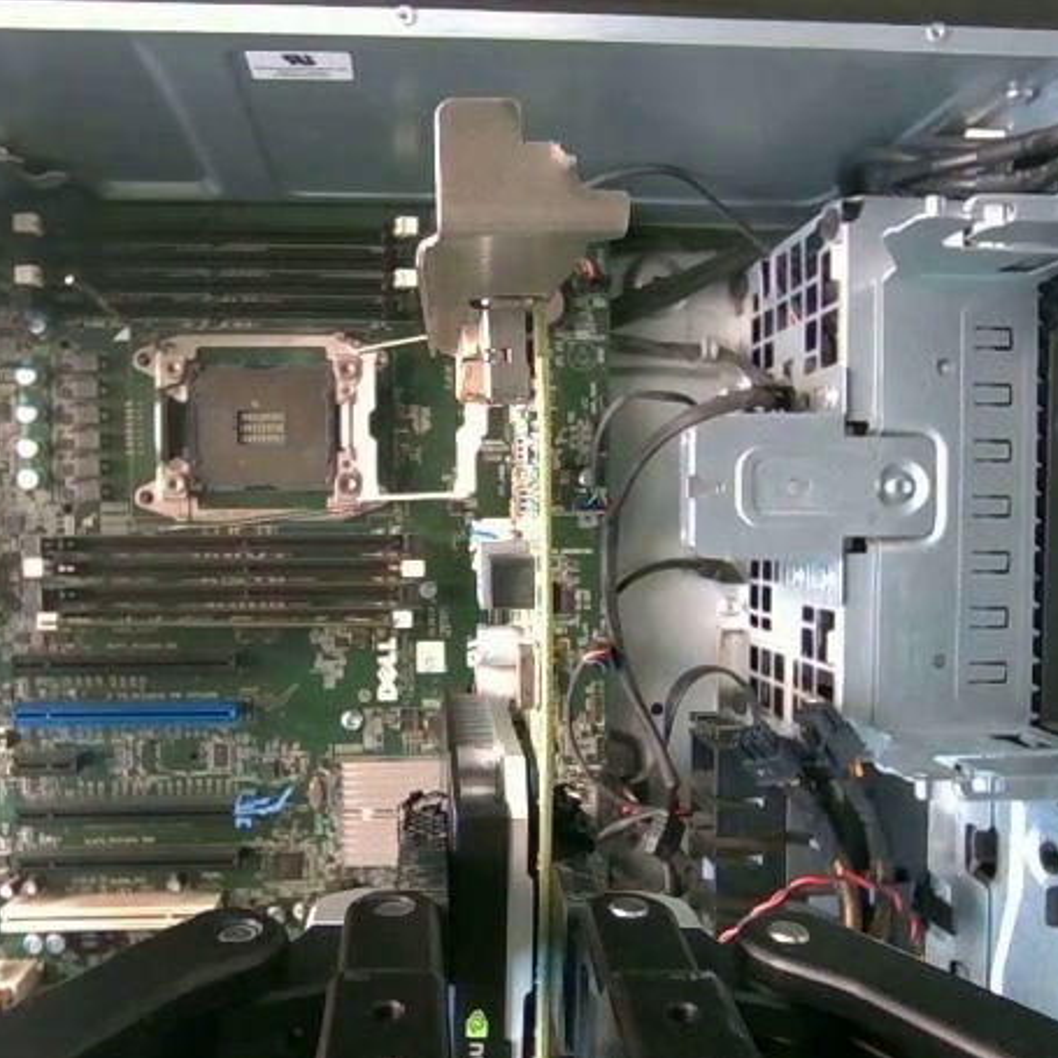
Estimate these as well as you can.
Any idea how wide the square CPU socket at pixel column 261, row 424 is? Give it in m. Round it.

0.06 m.

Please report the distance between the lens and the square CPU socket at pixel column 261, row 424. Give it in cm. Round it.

37 cm.

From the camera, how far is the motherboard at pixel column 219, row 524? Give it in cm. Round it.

37 cm.

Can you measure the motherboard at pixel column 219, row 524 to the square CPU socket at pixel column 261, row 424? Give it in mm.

44 mm.

